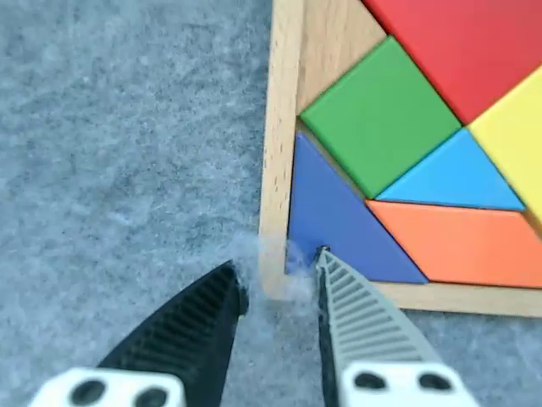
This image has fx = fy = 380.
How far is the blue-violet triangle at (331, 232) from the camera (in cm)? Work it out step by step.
True size ≈ 2.6 cm
Endpoints: (304, 255), (366, 205)
Apparent size = sqrt((366 - 304)^2 + (255 - 205)^2) = 80 px
Distance from the camera = focal length * true size / apparent size = 380 * 2.6 / 80 = 12.3 cm
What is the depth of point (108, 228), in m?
0.14
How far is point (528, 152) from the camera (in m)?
0.12
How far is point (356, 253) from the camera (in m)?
0.13
